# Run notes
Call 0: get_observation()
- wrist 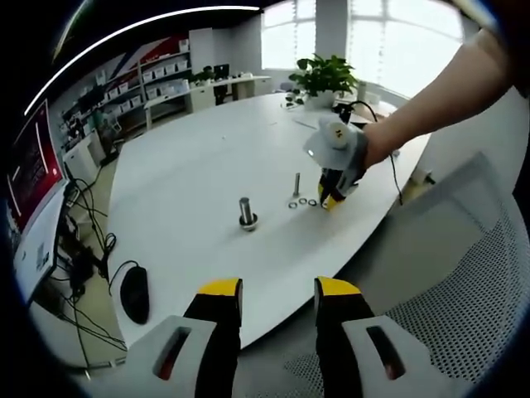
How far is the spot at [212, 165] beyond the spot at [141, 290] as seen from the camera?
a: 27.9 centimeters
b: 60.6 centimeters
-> a
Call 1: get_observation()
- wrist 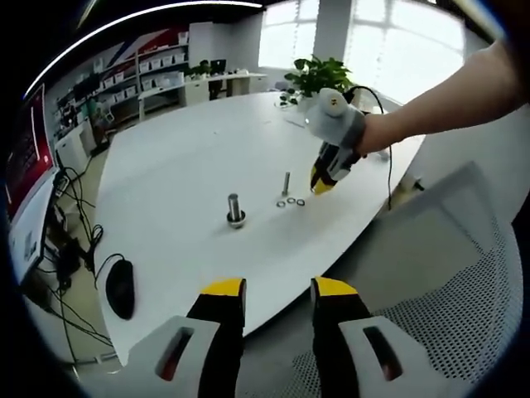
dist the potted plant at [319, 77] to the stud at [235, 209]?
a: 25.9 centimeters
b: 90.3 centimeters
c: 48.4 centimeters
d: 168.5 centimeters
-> b
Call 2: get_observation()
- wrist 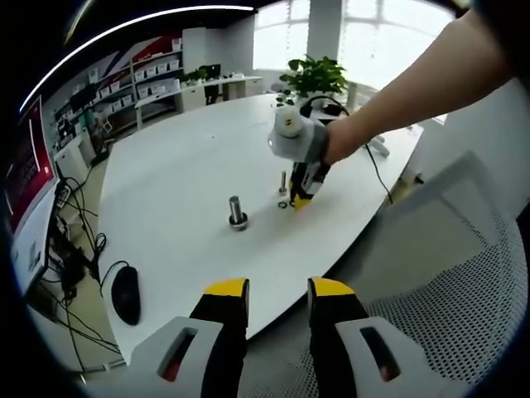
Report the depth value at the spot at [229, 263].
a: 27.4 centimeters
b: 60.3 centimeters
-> a
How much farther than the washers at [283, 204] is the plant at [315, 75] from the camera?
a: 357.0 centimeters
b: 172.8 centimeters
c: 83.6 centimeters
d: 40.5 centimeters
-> d
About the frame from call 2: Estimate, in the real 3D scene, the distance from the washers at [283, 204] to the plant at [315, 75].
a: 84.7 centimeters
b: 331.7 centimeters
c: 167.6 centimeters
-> a
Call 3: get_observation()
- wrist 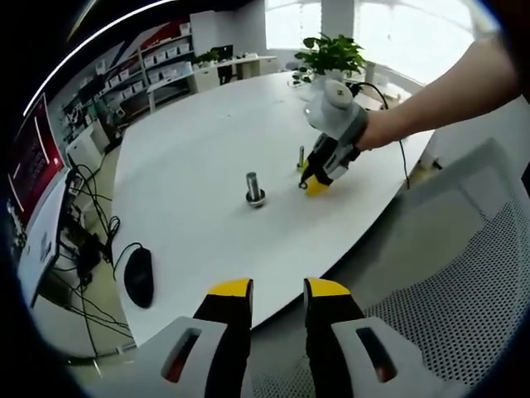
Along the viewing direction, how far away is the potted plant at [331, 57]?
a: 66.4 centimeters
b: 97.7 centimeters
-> a
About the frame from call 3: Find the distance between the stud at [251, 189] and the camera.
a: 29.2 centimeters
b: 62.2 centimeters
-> a
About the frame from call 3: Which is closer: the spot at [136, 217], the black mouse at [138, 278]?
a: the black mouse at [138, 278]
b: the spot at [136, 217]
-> a
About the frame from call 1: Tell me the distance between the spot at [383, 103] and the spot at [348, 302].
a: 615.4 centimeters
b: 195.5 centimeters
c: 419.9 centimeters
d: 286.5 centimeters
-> d
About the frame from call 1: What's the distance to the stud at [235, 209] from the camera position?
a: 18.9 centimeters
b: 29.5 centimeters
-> b
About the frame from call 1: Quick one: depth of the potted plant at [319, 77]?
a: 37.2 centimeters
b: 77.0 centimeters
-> b
